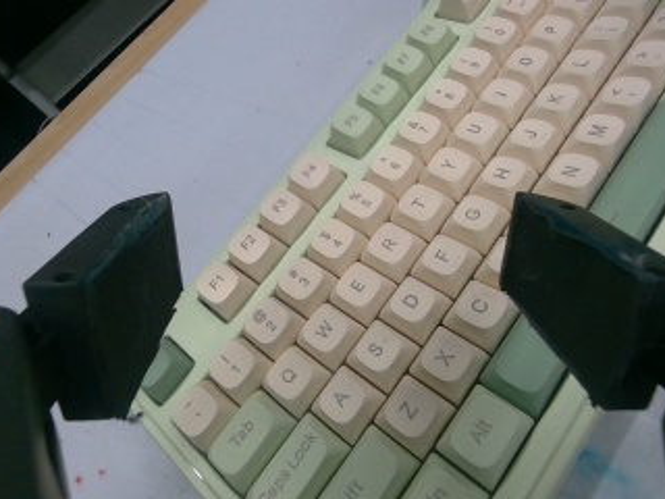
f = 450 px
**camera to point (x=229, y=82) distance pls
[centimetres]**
approx. 30.6 centimetres

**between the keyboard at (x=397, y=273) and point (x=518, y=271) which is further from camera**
the keyboard at (x=397, y=273)

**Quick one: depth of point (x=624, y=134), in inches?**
approx. 6.0 inches

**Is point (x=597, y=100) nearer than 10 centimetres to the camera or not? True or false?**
false

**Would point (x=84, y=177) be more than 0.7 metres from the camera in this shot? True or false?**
false

